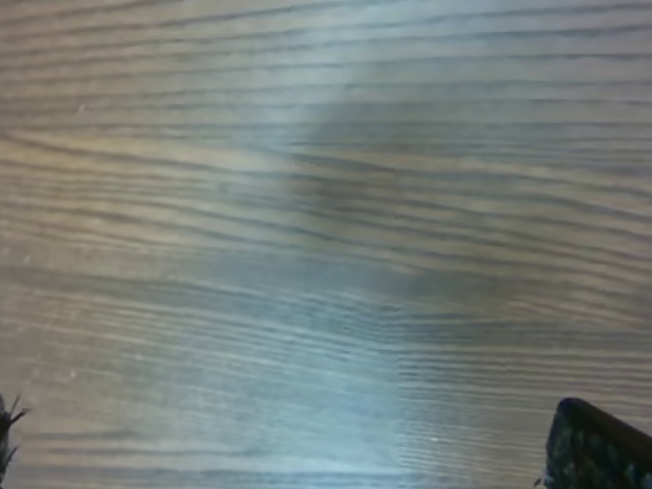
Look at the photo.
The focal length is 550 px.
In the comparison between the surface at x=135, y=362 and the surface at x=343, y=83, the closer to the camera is the surface at x=343, y=83.
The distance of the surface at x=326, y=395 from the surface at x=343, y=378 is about 1.3 cm.
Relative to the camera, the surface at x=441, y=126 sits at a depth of 24.0 cm.
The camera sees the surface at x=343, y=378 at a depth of 27.9 cm.
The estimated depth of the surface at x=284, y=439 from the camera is 29.3 cm.
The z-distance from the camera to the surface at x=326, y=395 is 28.2 cm.
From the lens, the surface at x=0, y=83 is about 25.6 cm away.
